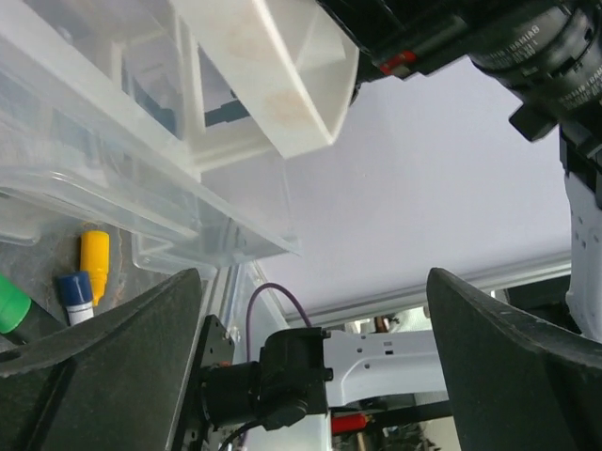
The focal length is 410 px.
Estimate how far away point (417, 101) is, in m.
0.577
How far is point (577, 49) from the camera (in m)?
0.201
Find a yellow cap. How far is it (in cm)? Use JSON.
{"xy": [94, 243], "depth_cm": 32.9}
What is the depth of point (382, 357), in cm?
40.4
